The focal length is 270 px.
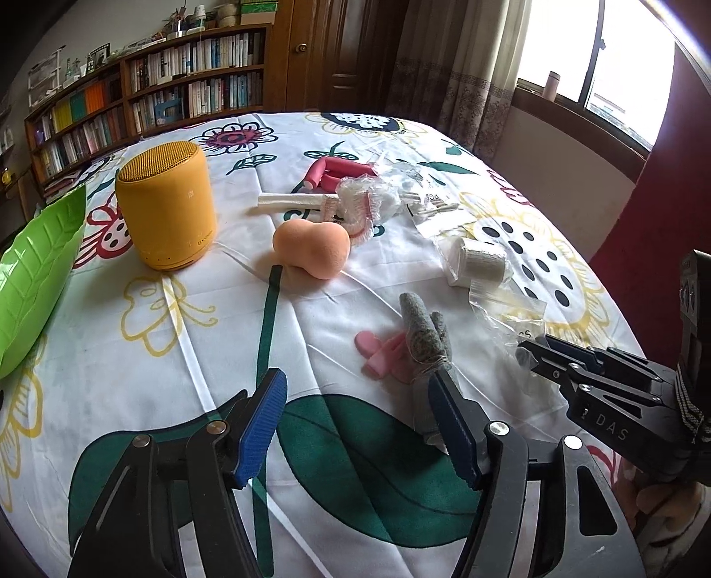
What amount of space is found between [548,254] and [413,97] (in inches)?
59.65

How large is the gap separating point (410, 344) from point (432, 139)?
463mm

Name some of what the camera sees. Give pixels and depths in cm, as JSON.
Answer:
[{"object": "yellow cylindrical speaker", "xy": [167, 205], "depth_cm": 13.1}, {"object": "tabletop", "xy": [147, 400], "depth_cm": 11.5}]

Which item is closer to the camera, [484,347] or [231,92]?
[484,347]

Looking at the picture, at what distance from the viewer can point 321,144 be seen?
0.342 m

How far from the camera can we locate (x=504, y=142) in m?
1.054

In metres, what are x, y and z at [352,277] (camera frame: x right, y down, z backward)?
(-0.003, -0.017, -0.193)

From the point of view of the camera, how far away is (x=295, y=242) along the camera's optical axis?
0.171 metres

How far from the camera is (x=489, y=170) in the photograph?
1.310 feet

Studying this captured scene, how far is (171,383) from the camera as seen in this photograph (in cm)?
12.6

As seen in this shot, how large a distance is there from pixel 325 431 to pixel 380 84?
2006mm

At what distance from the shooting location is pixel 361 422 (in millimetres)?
134

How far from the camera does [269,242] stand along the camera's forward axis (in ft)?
0.668

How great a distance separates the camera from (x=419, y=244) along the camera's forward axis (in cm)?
22.9

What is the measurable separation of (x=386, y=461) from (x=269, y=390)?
7.2 cm

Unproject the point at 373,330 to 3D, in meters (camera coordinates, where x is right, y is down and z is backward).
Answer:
(0.011, 0.018, -0.170)

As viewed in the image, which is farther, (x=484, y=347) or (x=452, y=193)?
(x=452, y=193)

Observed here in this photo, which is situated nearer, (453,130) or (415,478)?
(415,478)
